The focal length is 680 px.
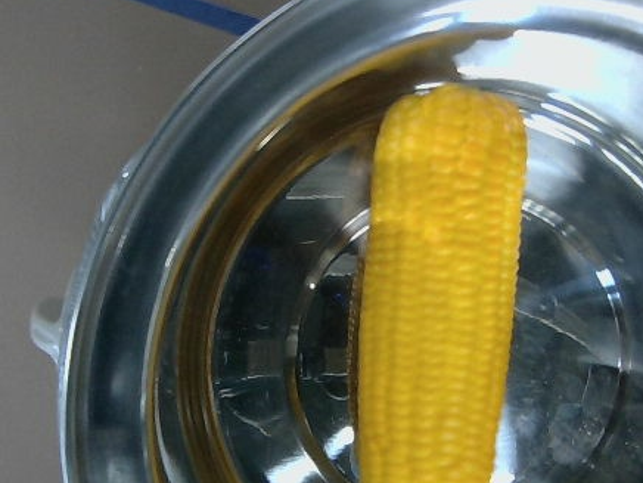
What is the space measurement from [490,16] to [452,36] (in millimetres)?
11

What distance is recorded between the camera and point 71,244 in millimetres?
293

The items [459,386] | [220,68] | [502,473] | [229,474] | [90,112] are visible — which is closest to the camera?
[220,68]

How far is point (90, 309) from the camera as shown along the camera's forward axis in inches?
6.50

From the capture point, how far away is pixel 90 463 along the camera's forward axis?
0.545 feet

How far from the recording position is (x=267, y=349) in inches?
9.71

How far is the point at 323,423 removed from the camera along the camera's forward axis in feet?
0.850

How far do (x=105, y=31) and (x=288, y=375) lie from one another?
166mm

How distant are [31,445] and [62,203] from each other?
105 millimetres

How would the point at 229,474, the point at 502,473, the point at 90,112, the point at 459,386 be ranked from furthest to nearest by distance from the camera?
the point at 90,112 > the point at 502,473 > the point at 229,474 > the point at 459,386

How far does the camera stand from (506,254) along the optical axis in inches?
7.59

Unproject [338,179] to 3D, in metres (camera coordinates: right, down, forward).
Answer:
(0.006, -0.022, 0.241)

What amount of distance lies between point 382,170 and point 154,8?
0.155 meters

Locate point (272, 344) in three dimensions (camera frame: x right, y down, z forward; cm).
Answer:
(-1.8, 3.8, 24.8)

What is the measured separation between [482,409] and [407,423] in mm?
22

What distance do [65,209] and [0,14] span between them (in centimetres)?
8.6

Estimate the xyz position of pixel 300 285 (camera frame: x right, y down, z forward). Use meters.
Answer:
(-0.008, 0.016, 0.253)

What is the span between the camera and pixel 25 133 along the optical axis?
11.51 inches

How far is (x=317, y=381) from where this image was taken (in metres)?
0.260

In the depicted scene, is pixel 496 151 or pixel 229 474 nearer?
pixel 496 151

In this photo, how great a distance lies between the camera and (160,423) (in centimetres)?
18.1

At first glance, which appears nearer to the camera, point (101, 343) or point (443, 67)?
point (101, 343)

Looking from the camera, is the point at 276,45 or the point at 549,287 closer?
the point at 276,45
